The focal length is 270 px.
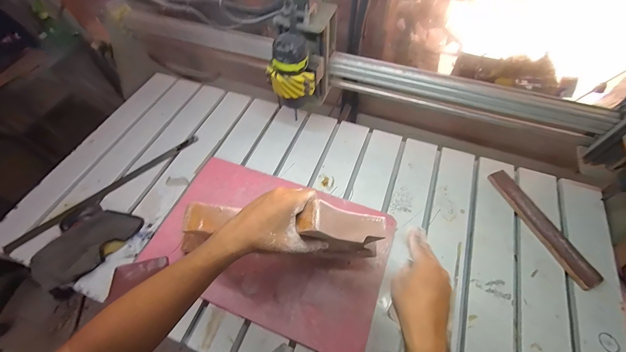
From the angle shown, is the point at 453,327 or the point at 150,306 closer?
the point at 150,306

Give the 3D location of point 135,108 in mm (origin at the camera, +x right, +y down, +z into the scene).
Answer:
(-592, -226, 913)

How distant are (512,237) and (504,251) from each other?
4.8 cm

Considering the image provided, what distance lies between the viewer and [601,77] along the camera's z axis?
1.727 meters

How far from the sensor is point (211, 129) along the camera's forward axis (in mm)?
865

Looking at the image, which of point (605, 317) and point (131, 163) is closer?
point (605, 317)

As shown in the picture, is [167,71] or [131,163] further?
[167,71]

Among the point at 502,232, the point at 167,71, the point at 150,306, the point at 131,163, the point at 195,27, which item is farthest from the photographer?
the point at 167,71

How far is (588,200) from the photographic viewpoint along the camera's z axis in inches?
27.00

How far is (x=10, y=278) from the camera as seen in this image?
1262 millimetres

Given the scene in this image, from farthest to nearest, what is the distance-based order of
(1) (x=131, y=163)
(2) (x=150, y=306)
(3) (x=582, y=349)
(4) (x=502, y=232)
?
1. (1) (x=131, y=163)
2. (4) (x=502, y=232)
3. (3) (x=582, y=349)
4. (2) (x=150, y=306)

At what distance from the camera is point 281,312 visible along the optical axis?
580 millimetres

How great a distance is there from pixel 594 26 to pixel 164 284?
8.790 ft

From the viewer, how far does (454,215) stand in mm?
687

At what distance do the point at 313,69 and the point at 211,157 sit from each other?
0.392 m

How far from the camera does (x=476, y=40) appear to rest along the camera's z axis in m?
2.270

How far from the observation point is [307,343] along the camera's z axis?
0.547m

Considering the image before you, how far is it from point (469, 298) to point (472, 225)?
0.573 ft

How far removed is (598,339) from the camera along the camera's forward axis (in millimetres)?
534

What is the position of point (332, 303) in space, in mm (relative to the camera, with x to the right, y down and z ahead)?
(41, 270, 582)

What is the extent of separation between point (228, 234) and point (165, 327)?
0.147 meters

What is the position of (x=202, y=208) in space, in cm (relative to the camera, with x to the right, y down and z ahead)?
(-16.0, 4.7, 39.7)

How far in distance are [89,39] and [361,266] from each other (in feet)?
4.756
